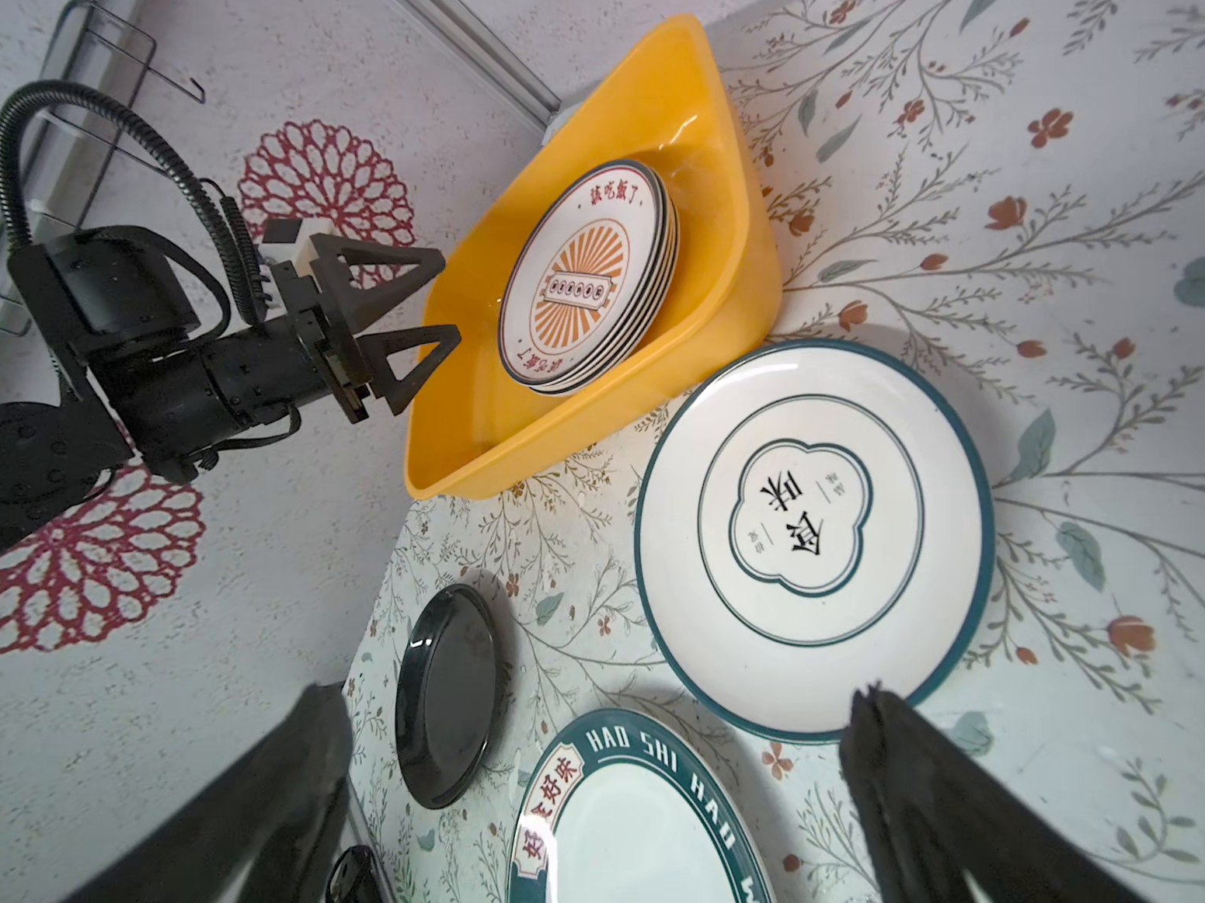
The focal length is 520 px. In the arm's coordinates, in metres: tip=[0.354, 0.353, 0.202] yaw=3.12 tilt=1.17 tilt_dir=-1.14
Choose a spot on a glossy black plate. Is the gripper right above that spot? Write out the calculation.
Glossy black plate: at (451, 684)
Going straight down, the gripper lands at: (930, 727)
Error right in the picture ≈ -0.350 m
Error up in the picture ≈ 0.033 m
Picture right, in the arm's axes = (cos(yaw), sin(yaw)) = (cos(3.12), sin(3.12)) = (-1.000, 0.022)
Picture up, in the arm's axes = (-sin(yaw), cos(yaw)) = (-0.022, -1.000)
Move = error right × picture right + error up × picture up = -0.350 × (-1.000, 0.022) + 0.033 × (-0.022, -1.000) = (0.349, -0.041) m
Goal = tip + move = (0.354, 0.353) + (0.349, -0.041) = (0.703, 0.312) m
Distance to move = √(0.349² + (-0.041)²) = 0.351 m
Lined up (within 0.02 m)? 0.351 ≥ 0.02, so no
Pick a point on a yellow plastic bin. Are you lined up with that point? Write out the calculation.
Yellow plastic bin: at (684, 147)
Going straight down, the gripper lands at: (930, 727)
Error right in the picture ≈ -0.062 m
Error up in the picture ≈ 0.375 m
Picture right, in the arm's axes = (cos(yaw), sin(yaw)) = (cos(3.12), sin(3.12)) = (-1.000, 0.022)
Picture up, in the arm's axes = (-sin(yaw), cos(yaw)) = (-0.022, -1.000)
Move = error right × picture right + error up × picture up = -0.062 × (-1.000, 0.022) + 0.375 × (-0.022, -1.000) = (0.054, -0.376) m
Goal = tip + move = (0.354, 0.353) + (0.054, -0.376) = (0.408, -0.023) m
Distance to move = √(0.054² + (-0.376)²) = 0.380 m
Lined up (within 0.02 m)? 0.380 ≥ 0.02, so no
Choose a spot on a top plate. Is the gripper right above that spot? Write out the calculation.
Top plate: at (590, 257)
Going straight down, the gripper lands at: (930, 727)
Error right in the picture ≈ -0.144 m
Error up in the picture ≈ 0.307 m
Picture right, in the arm's axes = (cos(yaw), sin(yaw)) = (cos(3.12), sin(3.12)) = (-1.000, 0.022)
Picture up, in the arm's axes = (-sin(yaw), cos(yaw)) = (-0.022, -1.000)
Move = error right × picture right + error up × picture up = -0.144 × (-1.000, 0.022) + 0.307 × (-0.022, -1.000) = (0.137, -0.310) m
Goal = tip + move = (0.354, 0.353) + (0.137, -0.310) = (0.491, 0.043) m
Distance to move = √(0.137² + (-0.310)²) = 0.339 m
Lined up (within 0.02 m)? 0.339 ≥ 0.02, so no
